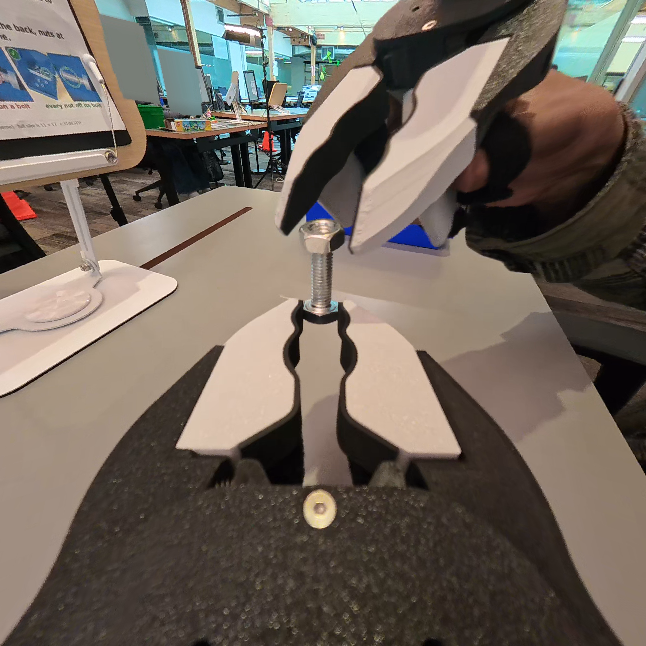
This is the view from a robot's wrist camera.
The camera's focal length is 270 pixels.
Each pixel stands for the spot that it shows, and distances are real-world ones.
(1) What is the direct line distance between point (205, 256) and point (531, 220)?
Solution: About 0.438 m.
(2) Looking at this photo, is point (205, 256) farther from the camera than point (82, 102)?
Solution: Yes.
(3) Work out how far point (164, 601) is from the camera's viewpoint.
Solution: About 0.039 m.
(4) how much behind point (633, 483) is point (221, 305)
Solution: About 0.150 m.
(5) Is point (531, 220) at a shallower depth than point (547, 403)?
Solution: Yes.
(6) Using depth, how far is point (221, 305) from point (547, 403)?
Solution: About 0.372 m.
(7) Not the pixel distance, the real one: how far is point (164, 601) from point (82, 102)?
Solution: About 0.414 m.
